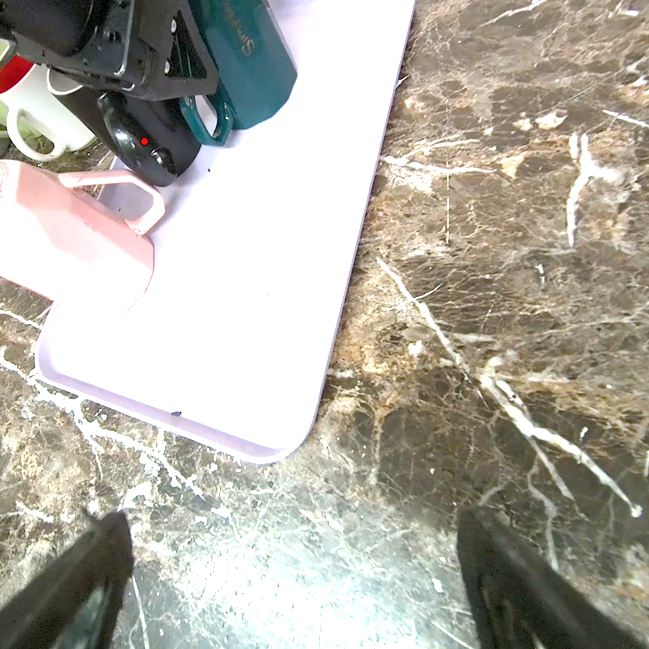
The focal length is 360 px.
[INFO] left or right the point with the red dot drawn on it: left
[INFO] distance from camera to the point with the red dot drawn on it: 27.0cm
